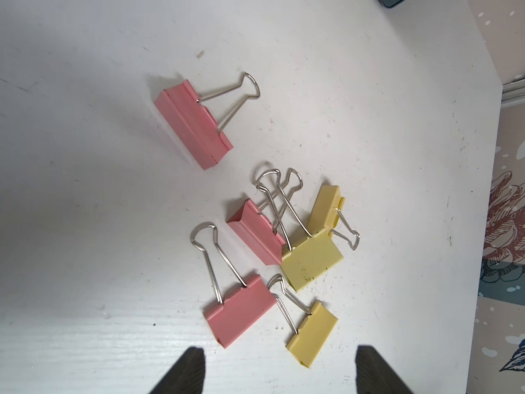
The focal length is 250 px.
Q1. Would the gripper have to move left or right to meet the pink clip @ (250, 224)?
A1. left

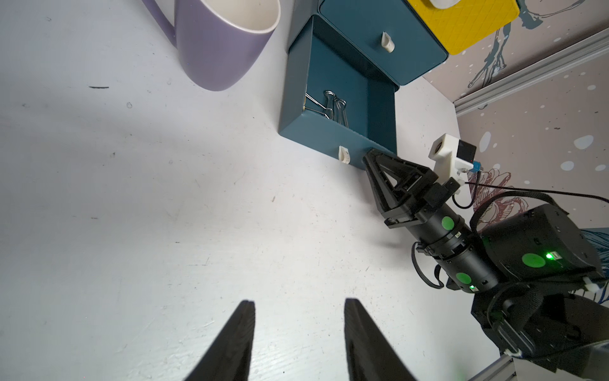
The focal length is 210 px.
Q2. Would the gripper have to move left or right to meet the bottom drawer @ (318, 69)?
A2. right

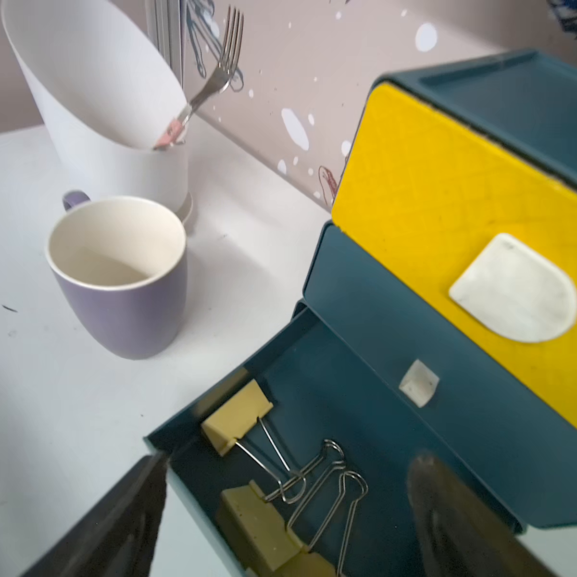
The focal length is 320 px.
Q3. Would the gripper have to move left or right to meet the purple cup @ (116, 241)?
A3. left

